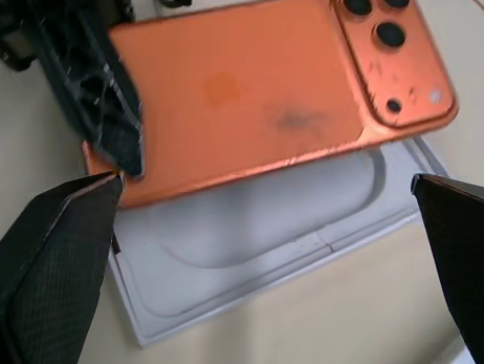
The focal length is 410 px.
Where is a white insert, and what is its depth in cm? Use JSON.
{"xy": [198, 252], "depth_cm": 19.0}
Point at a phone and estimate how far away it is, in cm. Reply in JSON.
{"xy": [259, 87], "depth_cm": 15.5}
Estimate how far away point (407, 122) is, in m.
0.16
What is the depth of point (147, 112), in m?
0.14
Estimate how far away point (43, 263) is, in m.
0.06
